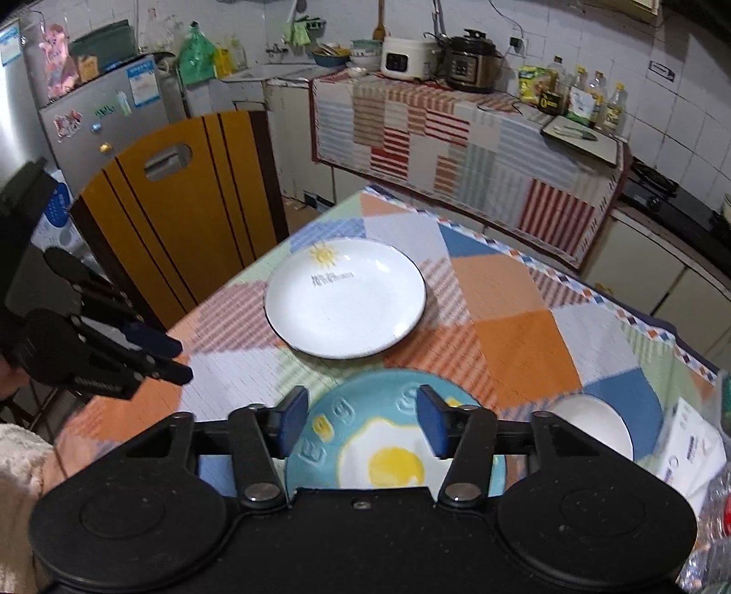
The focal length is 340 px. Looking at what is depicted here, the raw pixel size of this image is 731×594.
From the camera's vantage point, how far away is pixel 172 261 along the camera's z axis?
578 millimetres

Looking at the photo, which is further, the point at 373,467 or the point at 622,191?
the point at 622,191

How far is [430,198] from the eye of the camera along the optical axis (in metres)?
1.36

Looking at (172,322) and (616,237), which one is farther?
(616,237)

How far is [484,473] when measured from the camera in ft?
0.21

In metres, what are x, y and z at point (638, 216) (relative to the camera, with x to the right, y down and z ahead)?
(0.941, -0.343, 0.831)

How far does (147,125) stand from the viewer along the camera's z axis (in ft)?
2.90

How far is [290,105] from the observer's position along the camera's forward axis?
1.46 metres

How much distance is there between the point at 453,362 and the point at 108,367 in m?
0.34

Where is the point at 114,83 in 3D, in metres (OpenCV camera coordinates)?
(-0.809, -0.772, 0.691)

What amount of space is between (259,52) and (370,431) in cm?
250.3

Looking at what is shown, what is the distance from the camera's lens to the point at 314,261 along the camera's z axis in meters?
0.47

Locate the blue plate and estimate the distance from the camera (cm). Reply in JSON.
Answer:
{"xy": [389, 466], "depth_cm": 29.8}

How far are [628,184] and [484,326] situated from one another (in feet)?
3.23

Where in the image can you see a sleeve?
[23, 480]

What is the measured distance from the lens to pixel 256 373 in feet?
1.26

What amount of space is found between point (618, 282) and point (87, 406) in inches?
59.61

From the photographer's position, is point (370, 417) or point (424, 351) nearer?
point (370, 417)

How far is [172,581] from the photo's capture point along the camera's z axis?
32 mm
